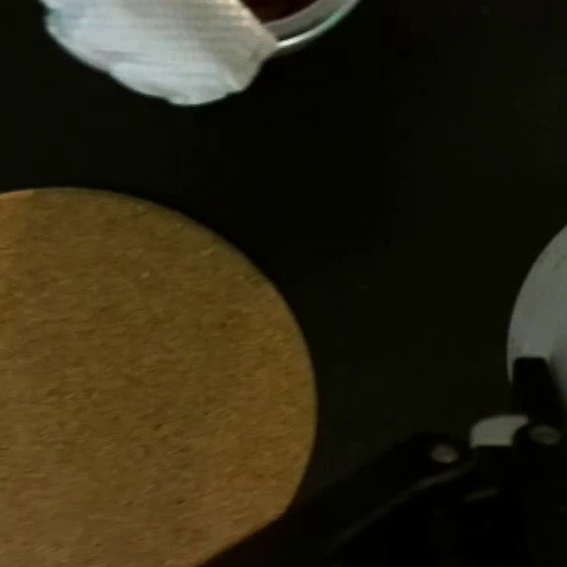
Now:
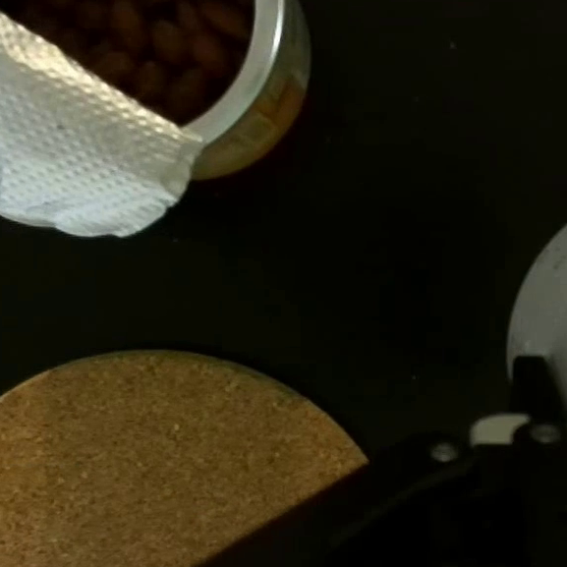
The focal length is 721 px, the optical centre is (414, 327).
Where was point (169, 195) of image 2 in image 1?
[235, 82]
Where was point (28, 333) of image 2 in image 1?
[18, 148]
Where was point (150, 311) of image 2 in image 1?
[146, 164]
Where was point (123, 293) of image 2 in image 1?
[124, 139]
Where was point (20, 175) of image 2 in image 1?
[101, 20]
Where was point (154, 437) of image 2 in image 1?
[121, 279]
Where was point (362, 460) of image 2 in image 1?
[302, 345]
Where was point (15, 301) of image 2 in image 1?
[13, 113]
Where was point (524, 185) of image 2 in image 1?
[504, 154]
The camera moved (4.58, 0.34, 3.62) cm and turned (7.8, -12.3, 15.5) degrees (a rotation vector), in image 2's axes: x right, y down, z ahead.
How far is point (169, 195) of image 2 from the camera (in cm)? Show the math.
Same point in image 1: (235, 82)
Lens distortion: small
Corrected for the turn = (235, 82) rotated by (-7.8, 12.3, -15.5) degrees = (353, 225)
Disparity in x = 353 - 169 = 184 px
Pixels from centre = 353 - 414 = -61 px
Depth = (focal length * move right - pixels from centre * move ahead) / disparity = (721 * 4.58 - (-61) * 3.62) / 184 = (3302.18 - (-220.82)) / 184 = 3523 / 184 = 19.1 cm
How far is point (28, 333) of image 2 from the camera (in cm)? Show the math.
Same point in image 1: (18, 148)
Lens distortion: small
Corrected for the turn = (18, 148) rotated by (-7.8, 12.3, -15.5) degrees = (187, 340)
Disparity in x = 187 - 28 = 159 px
Pixels from centre = 187 - 414 = -227 px
Depth = (focal length * move right - pixels from centre * move ahead) / disparity = (721 * 4.58 - (-227) * 3.62) / 159 = (3302.18 - (-821.74)) / 159 = 4123.92 / 159 = 25.9 cm
